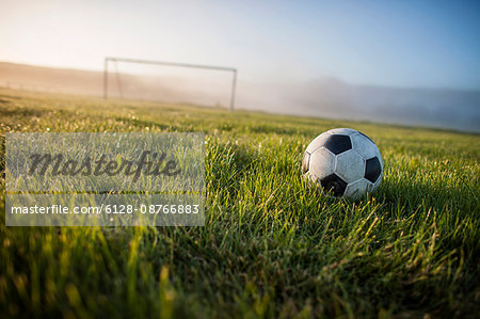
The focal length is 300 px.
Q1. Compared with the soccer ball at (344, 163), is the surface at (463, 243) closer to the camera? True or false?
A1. True.

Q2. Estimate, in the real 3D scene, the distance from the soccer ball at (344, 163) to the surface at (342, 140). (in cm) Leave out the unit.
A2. 7.6

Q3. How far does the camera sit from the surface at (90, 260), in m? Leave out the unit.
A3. 0.485

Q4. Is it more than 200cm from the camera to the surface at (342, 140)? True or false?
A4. False.

